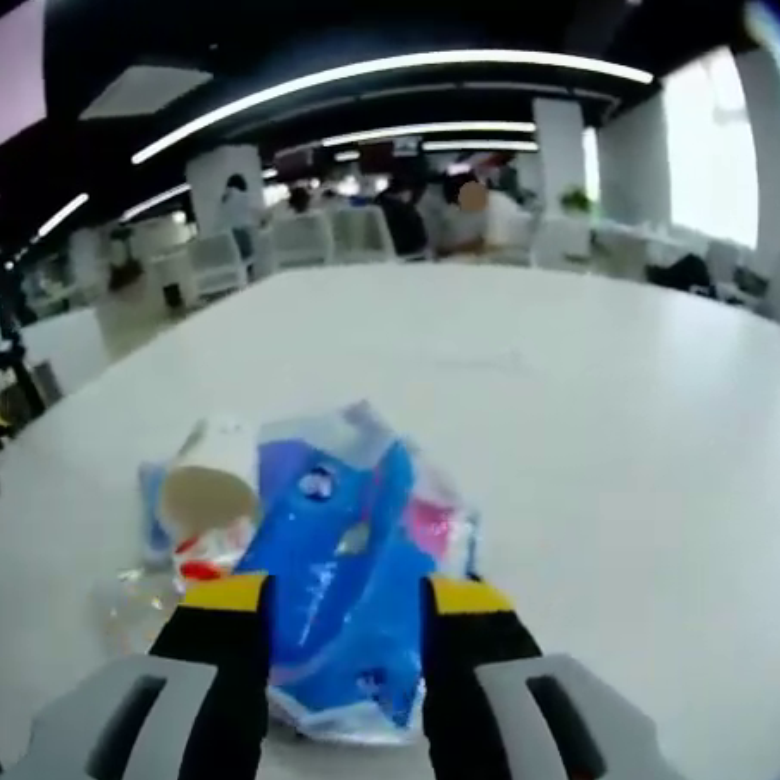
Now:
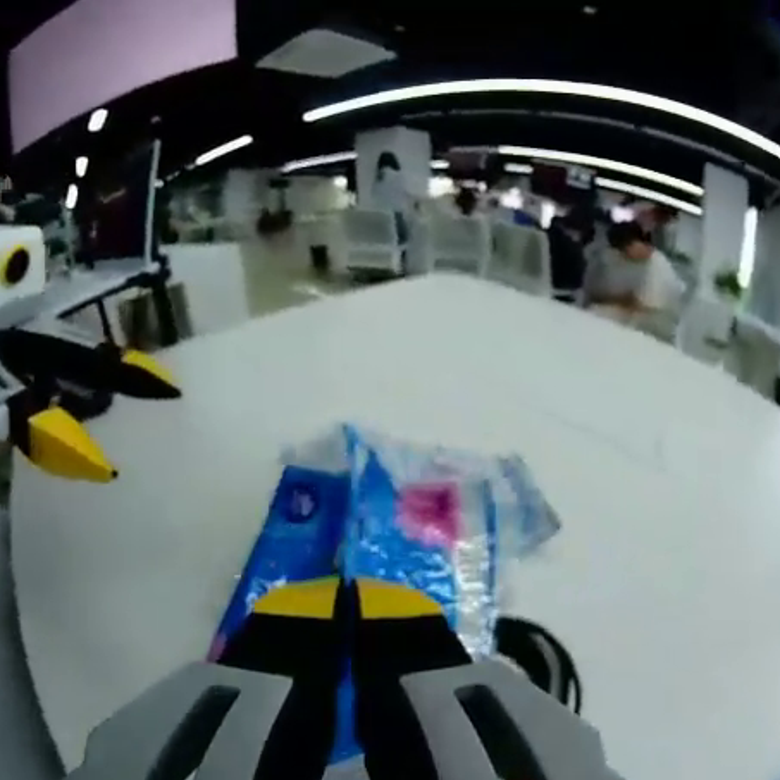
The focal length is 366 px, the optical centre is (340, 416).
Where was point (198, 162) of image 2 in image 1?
[41, 233]
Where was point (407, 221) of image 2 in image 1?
[249, 235]
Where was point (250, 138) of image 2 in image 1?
[86, 195]
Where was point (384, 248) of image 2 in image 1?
[230, 268]
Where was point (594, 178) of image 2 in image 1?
[422, 143]
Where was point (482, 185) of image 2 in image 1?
[315, 181]
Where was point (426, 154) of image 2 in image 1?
[256, 166]
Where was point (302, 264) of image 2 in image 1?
[156, 307]
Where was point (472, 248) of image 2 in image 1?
[316, 243]
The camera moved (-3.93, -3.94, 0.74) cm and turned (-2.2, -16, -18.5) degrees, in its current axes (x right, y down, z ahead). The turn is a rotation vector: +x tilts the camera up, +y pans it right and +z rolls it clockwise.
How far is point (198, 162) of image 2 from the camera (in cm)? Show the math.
Match in image 1: (41, 233)
Lens distortion: too large to triangulate
Estimated depth ≈ 450.7 cm
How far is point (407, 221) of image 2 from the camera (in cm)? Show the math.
Match in image 1: (249, 235)
Lens distortion: too large to triangulate
Estimated depth ≈ 269.7 cm
